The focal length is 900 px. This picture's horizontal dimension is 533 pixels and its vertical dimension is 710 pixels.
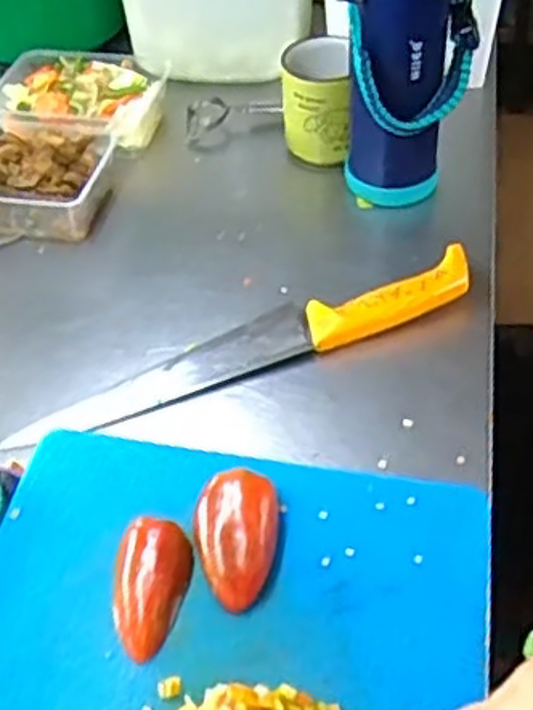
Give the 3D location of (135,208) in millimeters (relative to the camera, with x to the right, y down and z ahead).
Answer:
(-123, -139, 835)

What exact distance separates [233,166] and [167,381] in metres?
0.278

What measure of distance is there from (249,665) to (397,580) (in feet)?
0.328

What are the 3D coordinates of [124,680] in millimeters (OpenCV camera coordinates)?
(-80, 178, 528)

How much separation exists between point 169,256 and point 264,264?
0.276ft

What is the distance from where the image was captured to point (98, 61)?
0.884m

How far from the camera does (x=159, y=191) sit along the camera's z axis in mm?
850

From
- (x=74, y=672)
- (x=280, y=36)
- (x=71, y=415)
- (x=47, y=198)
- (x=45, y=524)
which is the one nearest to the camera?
(x=74, y=672)

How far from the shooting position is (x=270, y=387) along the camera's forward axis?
67.1 cm

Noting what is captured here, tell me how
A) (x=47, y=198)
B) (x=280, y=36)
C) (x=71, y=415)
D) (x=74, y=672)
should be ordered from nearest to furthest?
1. (x=74, y=672)
2. (x=71, y=415)
3. (x=47, y=198)
4. (x=280, y=36)

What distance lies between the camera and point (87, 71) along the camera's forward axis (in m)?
0.874

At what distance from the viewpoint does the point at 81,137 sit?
82.0 cm

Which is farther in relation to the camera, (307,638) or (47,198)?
(47,198)

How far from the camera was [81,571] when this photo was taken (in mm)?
567

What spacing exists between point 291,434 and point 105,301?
0.205 meters

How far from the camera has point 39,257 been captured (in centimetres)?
78.0

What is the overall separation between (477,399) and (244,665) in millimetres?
250

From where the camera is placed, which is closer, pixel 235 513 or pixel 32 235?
pixel 235 513

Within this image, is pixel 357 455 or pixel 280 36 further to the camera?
pixel 280 36

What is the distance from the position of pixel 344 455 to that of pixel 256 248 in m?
0.219

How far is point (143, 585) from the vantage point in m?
0.544

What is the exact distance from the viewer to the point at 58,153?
80.3 centimetres

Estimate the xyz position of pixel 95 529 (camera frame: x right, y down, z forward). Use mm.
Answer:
(-110, 109, 591)
